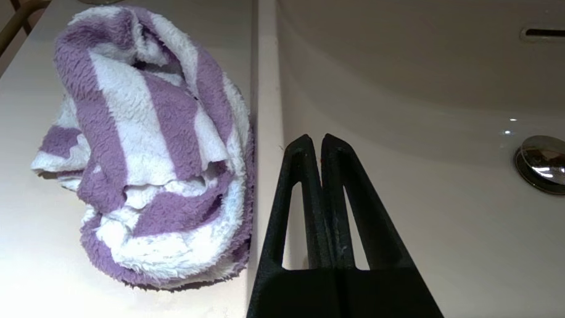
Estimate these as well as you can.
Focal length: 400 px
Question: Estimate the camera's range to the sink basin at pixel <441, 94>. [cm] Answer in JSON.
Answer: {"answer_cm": 41}

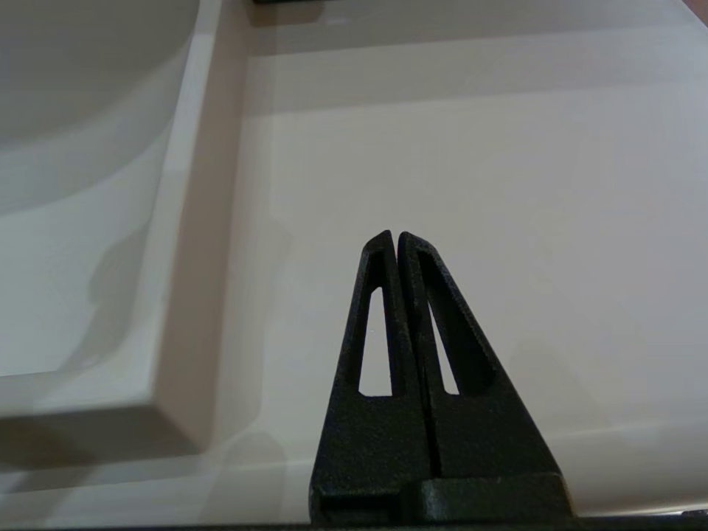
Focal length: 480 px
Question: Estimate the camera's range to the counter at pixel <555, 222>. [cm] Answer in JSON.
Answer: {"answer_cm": 28}

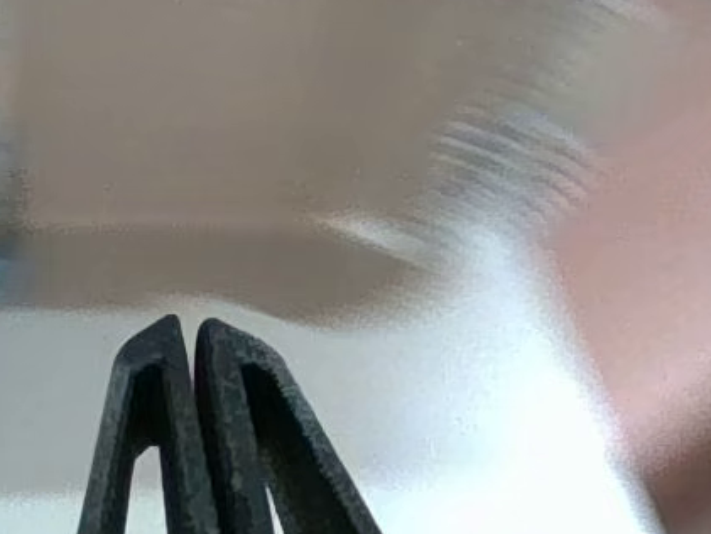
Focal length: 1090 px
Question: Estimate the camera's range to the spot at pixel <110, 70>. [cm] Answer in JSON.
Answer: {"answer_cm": 40}

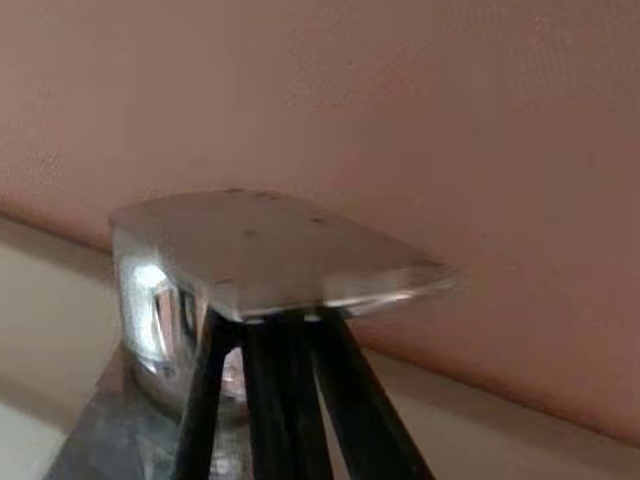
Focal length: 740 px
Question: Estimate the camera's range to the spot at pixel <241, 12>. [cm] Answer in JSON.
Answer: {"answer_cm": 18}

